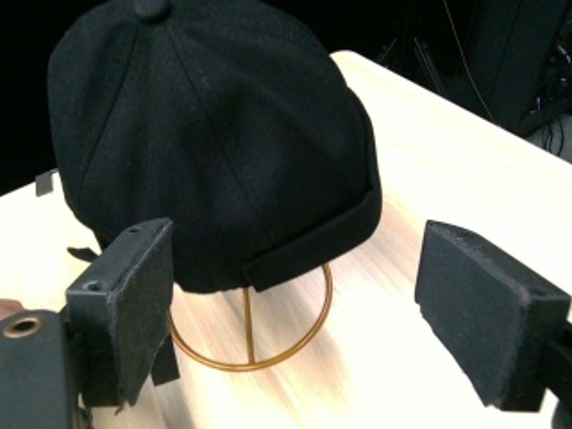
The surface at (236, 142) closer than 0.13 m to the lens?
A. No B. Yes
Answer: A
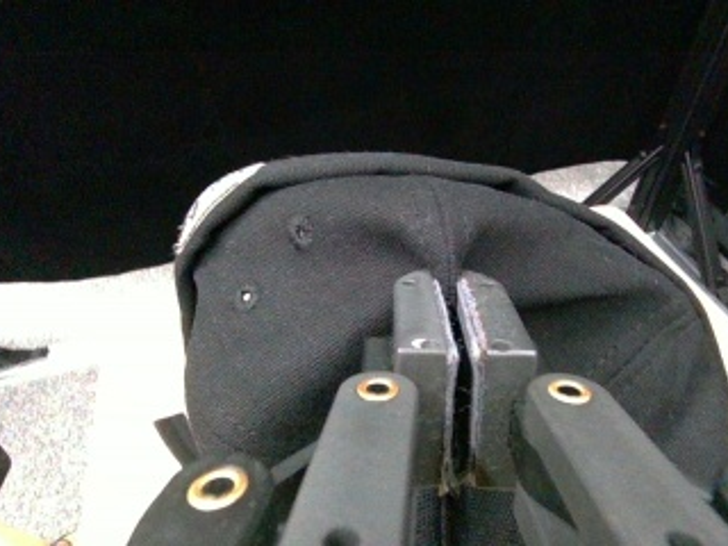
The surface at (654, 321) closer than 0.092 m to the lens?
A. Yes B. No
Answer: B
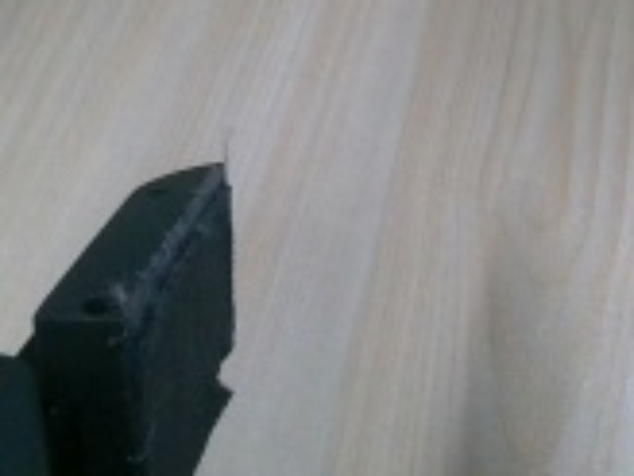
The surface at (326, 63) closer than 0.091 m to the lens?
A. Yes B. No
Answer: B
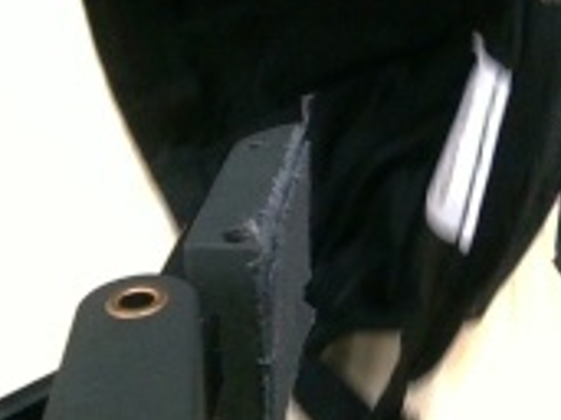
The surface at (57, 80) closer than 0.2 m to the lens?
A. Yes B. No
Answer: B
